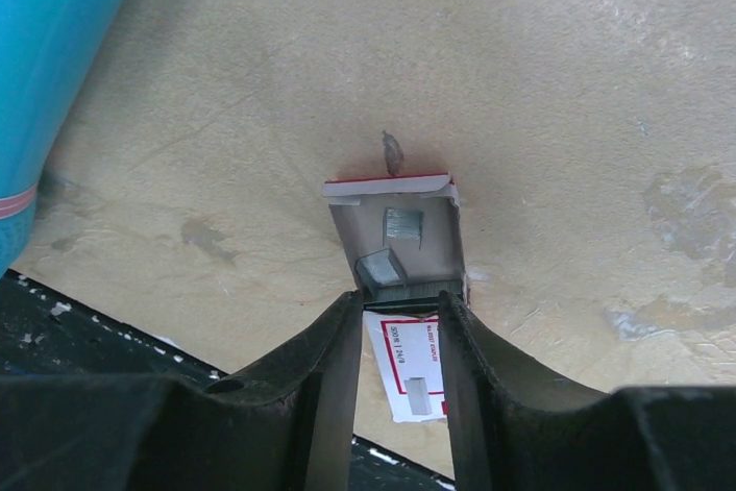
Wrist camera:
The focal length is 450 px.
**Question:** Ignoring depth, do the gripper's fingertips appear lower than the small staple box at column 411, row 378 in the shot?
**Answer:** No.

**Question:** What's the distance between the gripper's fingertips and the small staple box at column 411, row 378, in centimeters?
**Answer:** 4.4 centimeters.

